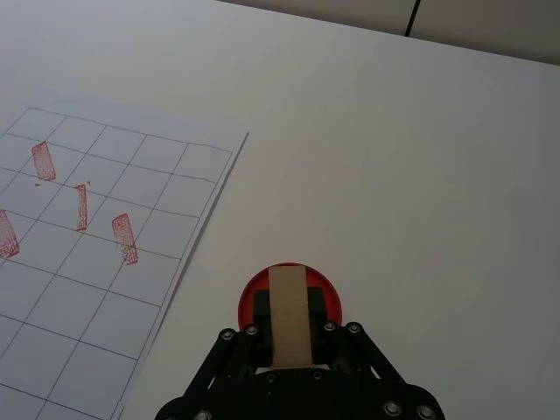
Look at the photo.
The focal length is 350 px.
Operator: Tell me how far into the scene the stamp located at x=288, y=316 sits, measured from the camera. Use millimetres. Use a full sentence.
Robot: The estimated depth of the stamp located at x=288, y=316 from the camera is 159 millimeters.
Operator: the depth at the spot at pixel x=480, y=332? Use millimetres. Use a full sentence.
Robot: The spot at pixel x=480, y=332 lies at roughly 222 millimeters from the camera.
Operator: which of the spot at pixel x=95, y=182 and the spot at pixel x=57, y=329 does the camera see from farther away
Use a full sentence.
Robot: Between the spot at pixel x=95, y=182 and the spot at pixel x=57, y=329, the object deeper in the scene is the spot at pixel x=95, y=182.
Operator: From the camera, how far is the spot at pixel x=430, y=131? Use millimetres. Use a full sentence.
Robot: The camera is separated from the spot at pixel x=430, y=131 by 299 millimeters.
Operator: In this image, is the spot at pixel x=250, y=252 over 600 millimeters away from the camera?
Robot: Nope
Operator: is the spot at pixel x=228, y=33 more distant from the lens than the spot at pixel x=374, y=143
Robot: Yep
